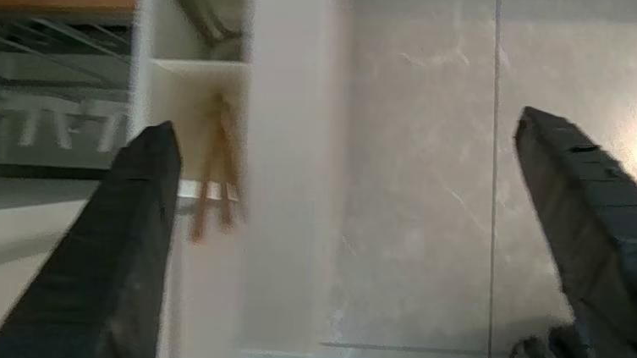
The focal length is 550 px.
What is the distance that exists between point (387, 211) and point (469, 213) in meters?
0.124

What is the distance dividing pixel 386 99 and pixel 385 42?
0.086m

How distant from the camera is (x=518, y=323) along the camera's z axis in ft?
2.782

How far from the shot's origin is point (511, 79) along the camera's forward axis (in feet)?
2.725

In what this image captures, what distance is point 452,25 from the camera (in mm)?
829

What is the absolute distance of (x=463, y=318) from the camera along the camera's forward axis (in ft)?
2.789

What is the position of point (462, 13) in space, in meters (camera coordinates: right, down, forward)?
(0.215, -0.248, 0.828)

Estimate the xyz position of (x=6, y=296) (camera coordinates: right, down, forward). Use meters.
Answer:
(-0.142, 0.054, 0.246)

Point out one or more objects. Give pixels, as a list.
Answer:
- wooden chopsticks [213,172]
- pull-out dish rack [293,102]
- white caddy [183,96]

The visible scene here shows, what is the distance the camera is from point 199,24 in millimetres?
383

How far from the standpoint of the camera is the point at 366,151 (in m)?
0.844

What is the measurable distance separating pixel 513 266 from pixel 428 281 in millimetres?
130

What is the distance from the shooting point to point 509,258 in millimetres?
844

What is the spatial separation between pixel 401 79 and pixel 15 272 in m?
0.670

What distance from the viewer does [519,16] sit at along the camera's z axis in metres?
0.825
